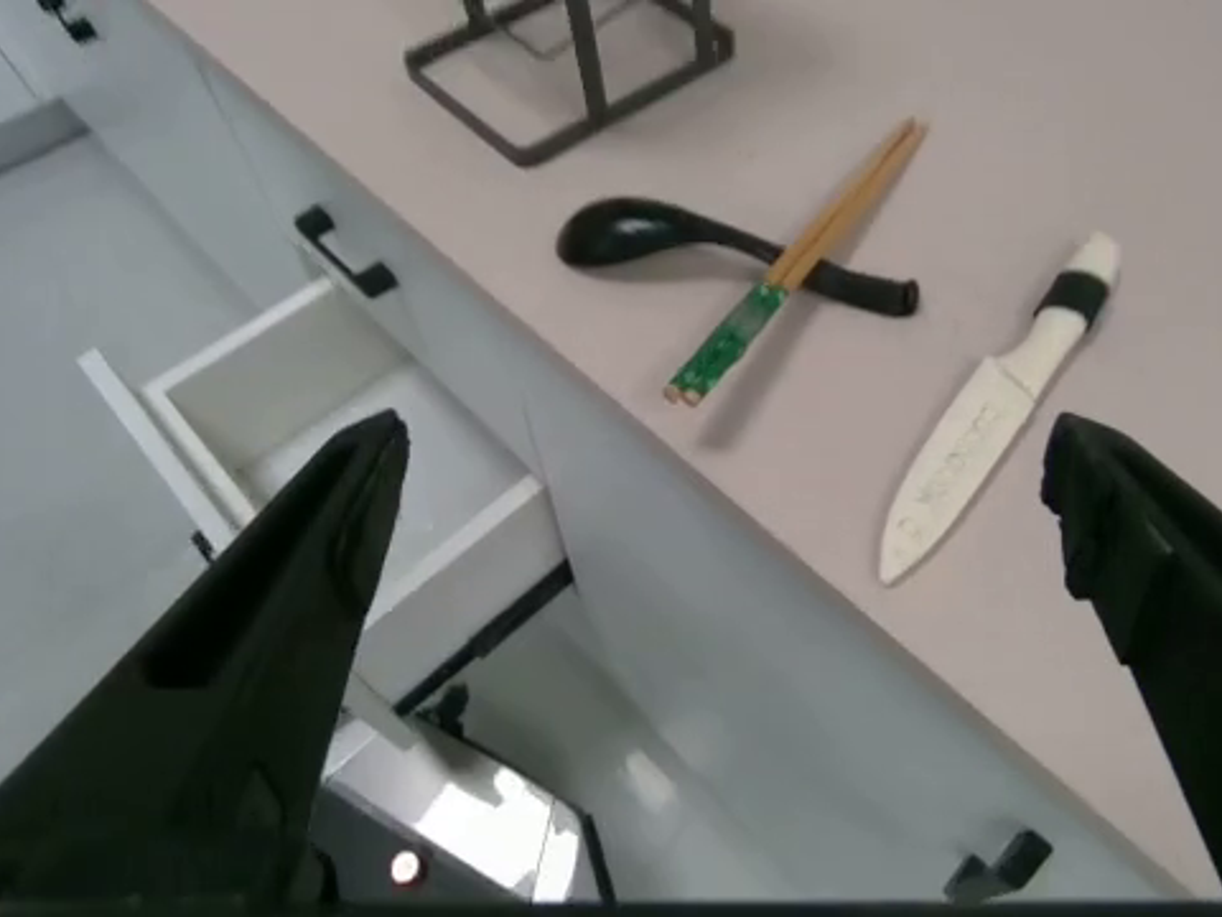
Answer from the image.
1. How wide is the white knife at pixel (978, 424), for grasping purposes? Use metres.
roughly 0.026 metres
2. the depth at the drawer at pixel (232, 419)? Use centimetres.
roughly 77.1 centimetres
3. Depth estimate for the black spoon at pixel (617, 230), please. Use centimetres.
roughly 36.7 centimetres
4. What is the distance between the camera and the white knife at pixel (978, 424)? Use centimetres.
roughly 32.1 centimetres
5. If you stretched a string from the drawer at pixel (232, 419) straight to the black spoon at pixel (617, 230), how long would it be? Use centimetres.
roughly 56.2 centimetres
